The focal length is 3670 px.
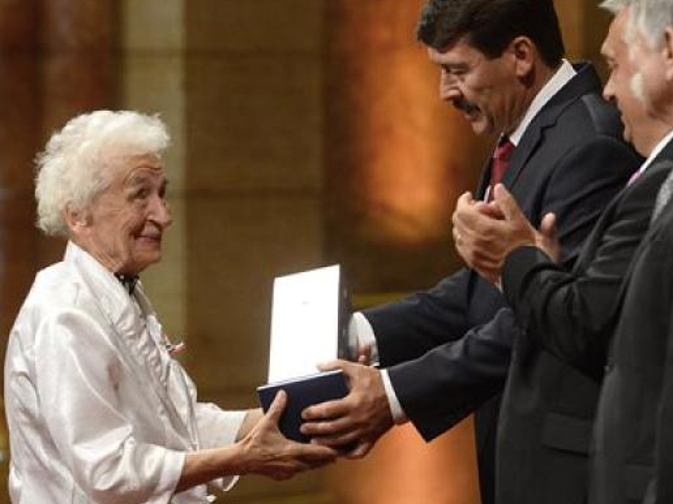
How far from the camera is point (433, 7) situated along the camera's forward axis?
764 centimetres

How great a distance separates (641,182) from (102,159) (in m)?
1.31

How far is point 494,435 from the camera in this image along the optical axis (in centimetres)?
757

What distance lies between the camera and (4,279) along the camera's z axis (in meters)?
12.3

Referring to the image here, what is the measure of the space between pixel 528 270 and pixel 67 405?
88 cm

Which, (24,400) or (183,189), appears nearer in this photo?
(24,400)

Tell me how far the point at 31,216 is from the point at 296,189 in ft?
2.94

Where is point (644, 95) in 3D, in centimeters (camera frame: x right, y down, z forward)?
(46, -23, 551)

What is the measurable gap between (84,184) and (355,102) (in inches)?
231

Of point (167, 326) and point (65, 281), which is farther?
point (167, 326)

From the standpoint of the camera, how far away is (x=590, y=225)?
7088mm

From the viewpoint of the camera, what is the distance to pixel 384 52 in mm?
12738

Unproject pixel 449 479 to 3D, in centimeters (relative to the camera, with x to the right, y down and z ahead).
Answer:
(39, 79, 1270)

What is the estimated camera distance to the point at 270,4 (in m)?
12.1

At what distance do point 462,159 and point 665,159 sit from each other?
6.88 m

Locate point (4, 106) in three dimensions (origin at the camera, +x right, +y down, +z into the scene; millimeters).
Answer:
(-1102, -485, 12204)

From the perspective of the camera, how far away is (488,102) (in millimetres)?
7575

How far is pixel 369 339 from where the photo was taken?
832 cm

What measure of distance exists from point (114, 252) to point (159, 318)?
15.9ft

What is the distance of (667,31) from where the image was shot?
5.36 metres

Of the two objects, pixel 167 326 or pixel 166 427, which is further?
pixel 167 326
